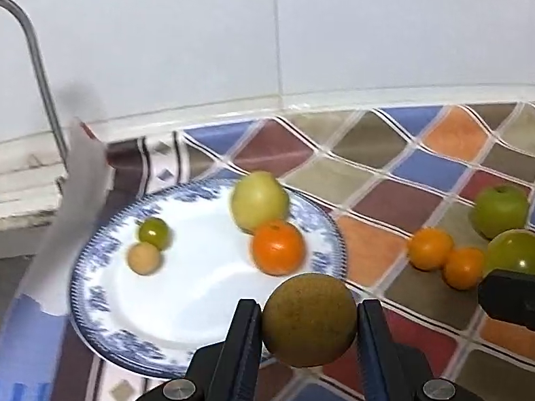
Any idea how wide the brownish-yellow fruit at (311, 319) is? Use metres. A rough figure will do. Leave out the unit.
0.03
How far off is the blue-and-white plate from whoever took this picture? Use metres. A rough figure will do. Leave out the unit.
0.27
